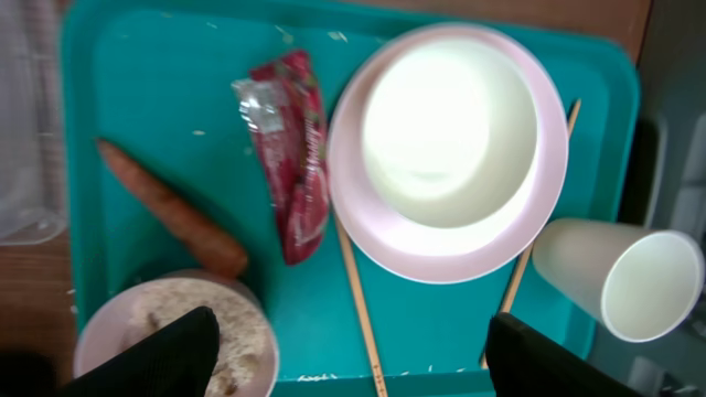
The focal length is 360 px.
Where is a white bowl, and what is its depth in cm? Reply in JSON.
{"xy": [449, 116], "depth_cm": 26.3}
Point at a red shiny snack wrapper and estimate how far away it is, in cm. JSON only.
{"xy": [282, 114], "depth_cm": 24.3}
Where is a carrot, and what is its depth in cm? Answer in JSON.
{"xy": [218, 253], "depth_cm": 23.7}
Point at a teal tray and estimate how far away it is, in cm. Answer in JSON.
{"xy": [158, 53], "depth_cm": 23.2}
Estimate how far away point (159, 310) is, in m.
0.250
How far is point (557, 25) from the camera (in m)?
0.279
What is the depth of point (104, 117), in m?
0.233
